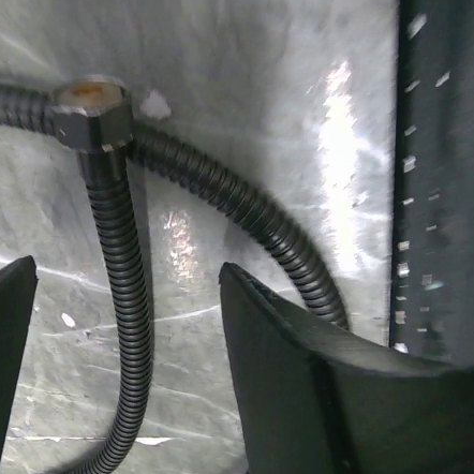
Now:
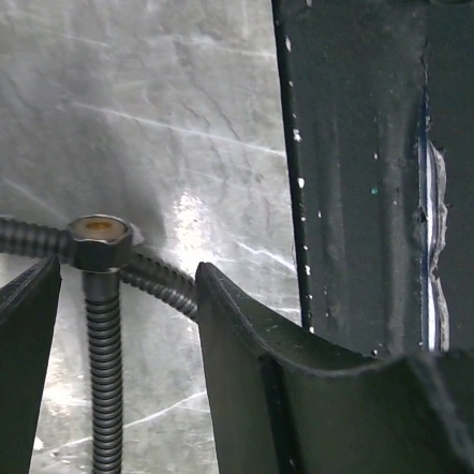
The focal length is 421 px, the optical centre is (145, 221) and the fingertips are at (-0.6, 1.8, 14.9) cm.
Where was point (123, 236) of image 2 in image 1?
[112, 106]
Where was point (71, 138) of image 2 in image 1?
out of view
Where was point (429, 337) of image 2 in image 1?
out of view
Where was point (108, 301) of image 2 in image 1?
[111, 187]
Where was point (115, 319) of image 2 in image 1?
[124, 208]
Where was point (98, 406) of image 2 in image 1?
[119, 307]
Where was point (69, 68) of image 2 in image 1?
out of view
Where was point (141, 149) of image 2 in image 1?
out of view
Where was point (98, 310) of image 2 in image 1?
[101, 198]
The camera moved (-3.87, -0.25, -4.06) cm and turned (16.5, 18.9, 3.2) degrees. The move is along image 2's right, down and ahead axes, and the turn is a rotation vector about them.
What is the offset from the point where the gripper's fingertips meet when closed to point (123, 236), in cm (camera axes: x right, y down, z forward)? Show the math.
Same point in image 1: (112, 106)
Lens distortion: small
Without the rotation = (112, 106) rotated by (-16.5, -18.9, -3.2) degrees = (-37, 233)
Shift in x = -37 − 123 = -160 px
Pixels from centre = -37 − 145 = -182 px
Depth = (focal length × move right − pixels from centre × move ahead) / shift = (421 × (-3.87) − (-182) × (-4.06)) / (-160) = (-1629.27 − 738.92) / (-160) = -2368.19 / (-160) = 14.8 cm
Right of the camera = (x − centre x) × depth / focal length = (123 − 145) × 14.8 / 421 = -0.8 cm
Down from the camera = (y − centre y) × depth / focal length = (236 − 221) × 14.8 / 421 = 0.5 cm
From the fingertips = (right, down, depth) − fingertips = (-0.8, 0.5, 14.8) − (-0.6, 1.8, 14.9) = (-0.2, -1.3, -0.1) cm
Is that point where the fingertips would close? maybe
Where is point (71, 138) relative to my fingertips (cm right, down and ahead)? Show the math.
Same point in image 1: out of view, so can't triangulate
Depth ≈ 16.7 cm
Right of the camera = (x − centre x) × depth / focal length = (71 − 145) × 16.7 / 421 = -2.9 cm
Down from the camera = (y − centre y) × depth / focal length = (138 − 221) × 16.7 / 421 = -3.3 cm
From the fingertips = (right, down, depth) − fingertips = (-2.9, -3.3, 16.7) − (-0.6, 1.8, 14.9) = (-2.3, -5.1, 1.8) cm
Is that point where the fingertips would close? no
